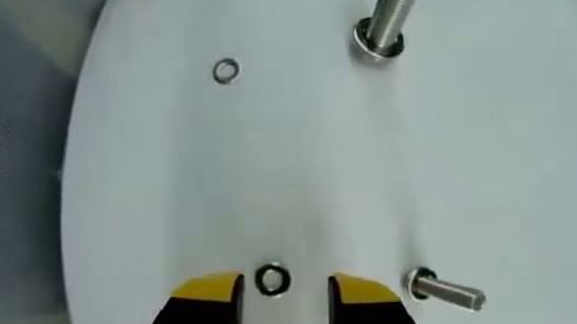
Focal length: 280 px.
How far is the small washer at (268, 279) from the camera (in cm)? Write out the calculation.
True size ≈ 1.9 cm
Endpoints: (254, 279), (291, 279)
Size in the image = 291 − 254 = 37 px
Distance from the camera = focal length × true size ÷ size in the image = 280 × 1.9 ÷ 37 = 14.4 cm
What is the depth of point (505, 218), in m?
0.139
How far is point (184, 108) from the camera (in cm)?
16.6
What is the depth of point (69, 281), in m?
0.136
